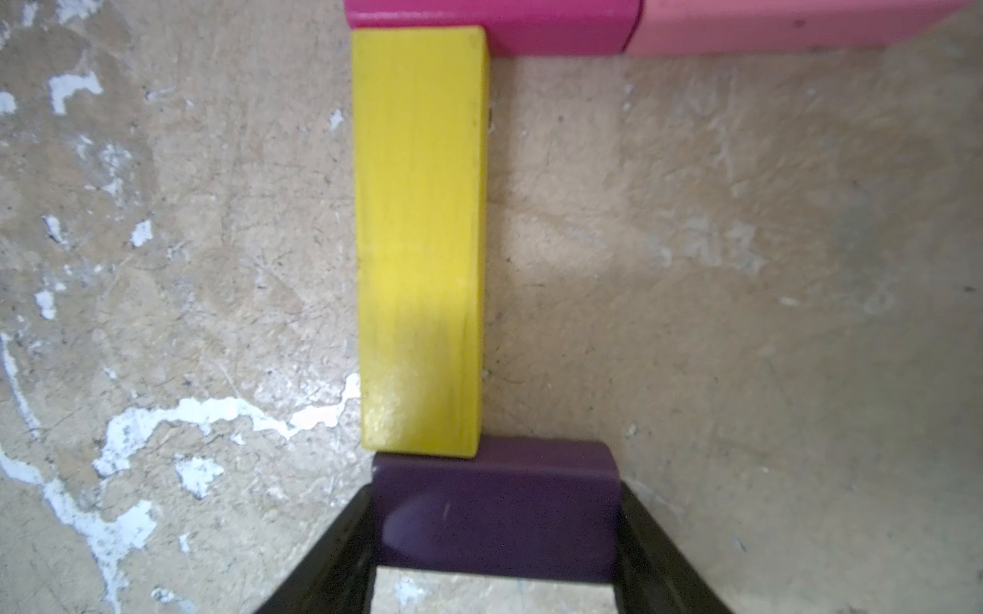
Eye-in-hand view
### How broad is the long yellow block located at <418, 69>?
Options: 6 centimeters | 3 centimeters
3 centimeters

### Find the distance between the pink block located at <527, 26> and the camera.
Options: 10 centimeters | 7 centimeters | 14 centimeters | 20 centimeters
7 centimeters

### Compute the depth of the long yellow block located at <418, 69> in camera coordinates.
Options: 4 centimeters | 7 centimeters
7 centimeters

### Can u tell how long the purple block located at <513, 512> is
Options: 6 centimeters | 11 centimeters | 42 centimeters | 22 centimeters
6 centimeters

### Guess how far the purple block located at <513, 512> is from the lens.
Options: 17 centimeters | 8 centimeters
8 centimeters

